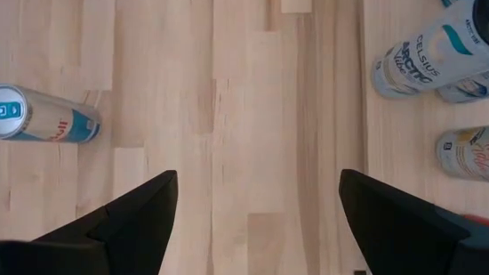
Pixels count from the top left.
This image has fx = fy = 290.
1. Going straight to the tall blue canned beverage near (19, 114) from the pale can near (479, 151), does the wrist move toward the image's right or left side? Format: JSON
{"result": "left"}
2. Splitting the image with a vertical line between the pale can near (479, 151) and the tall blue canned beverage near (19, 114), is the pale can near (479, 151) in the right or left part? Format: JSON
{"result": "right"}
